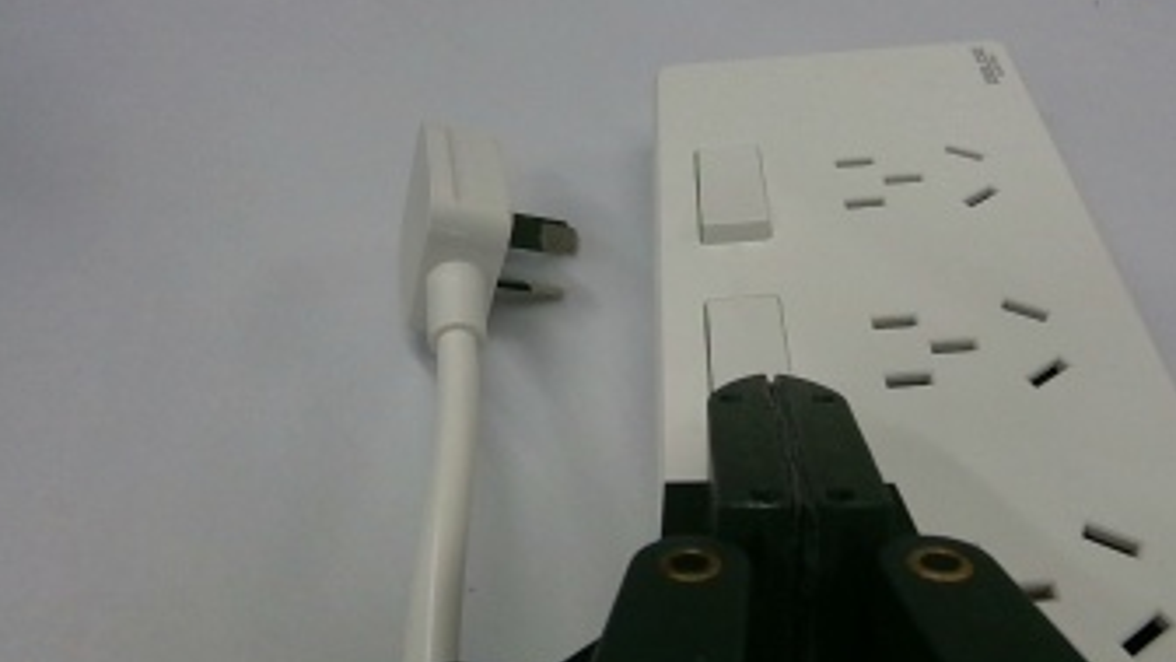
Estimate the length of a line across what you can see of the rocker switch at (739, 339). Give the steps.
True size ≈ 1.3 cm
Opposite edges: (708, 344), (780, 334)
Size in the image = √((780 - 708)² + (344 - 334)²) = 73 px
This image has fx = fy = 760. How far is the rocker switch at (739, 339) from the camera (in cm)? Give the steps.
Distance from the camera = focal length · true size / size in the image = 760 · 1.3 / 73 = 13.5 cm
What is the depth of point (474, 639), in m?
0.131
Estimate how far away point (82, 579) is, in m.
0.143
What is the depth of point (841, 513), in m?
0.067
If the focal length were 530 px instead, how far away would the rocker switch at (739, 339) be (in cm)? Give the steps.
Distance from the camera = focal length · true size / size in the image = 530 · 1.3 / 73 = 9.4 cm
